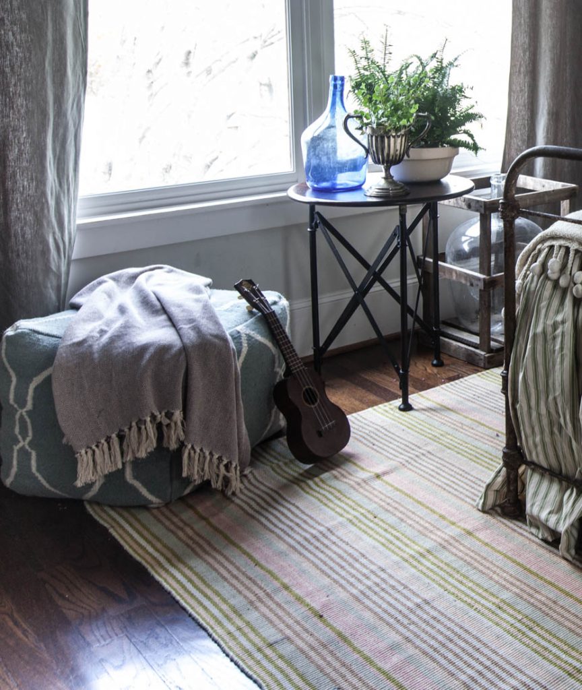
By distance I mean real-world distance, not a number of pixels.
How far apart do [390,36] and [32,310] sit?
1603mm

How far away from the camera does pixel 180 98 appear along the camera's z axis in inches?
105

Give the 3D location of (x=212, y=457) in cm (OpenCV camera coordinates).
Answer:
(-20, 28, 214)

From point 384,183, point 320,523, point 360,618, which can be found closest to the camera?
point 360,618

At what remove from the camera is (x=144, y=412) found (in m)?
2.04

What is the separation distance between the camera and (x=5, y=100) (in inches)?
86.0

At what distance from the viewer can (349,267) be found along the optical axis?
310 centimetres

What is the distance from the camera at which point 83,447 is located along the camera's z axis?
2.03m

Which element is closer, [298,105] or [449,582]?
[449,582]

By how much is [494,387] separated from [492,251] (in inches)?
19.2

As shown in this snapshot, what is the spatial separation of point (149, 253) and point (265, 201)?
428mm

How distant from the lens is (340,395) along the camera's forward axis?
2.78m

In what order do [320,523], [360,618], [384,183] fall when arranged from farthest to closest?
[384,183]
[320,523]
[360,618]

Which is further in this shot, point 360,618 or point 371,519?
point 371,519

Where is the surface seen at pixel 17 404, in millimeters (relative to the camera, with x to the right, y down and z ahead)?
(-678, 148, 2100)

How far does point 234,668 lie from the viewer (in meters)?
1.60

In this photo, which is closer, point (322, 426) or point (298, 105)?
point (322, 426)

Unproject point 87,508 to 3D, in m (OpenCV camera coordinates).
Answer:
(-0.52, 0.42, 2.17)

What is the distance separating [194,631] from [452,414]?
117 centimetres

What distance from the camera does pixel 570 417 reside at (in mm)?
1789

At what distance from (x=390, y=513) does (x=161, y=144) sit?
136cm

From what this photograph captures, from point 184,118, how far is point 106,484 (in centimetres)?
120

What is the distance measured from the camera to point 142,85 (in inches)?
102
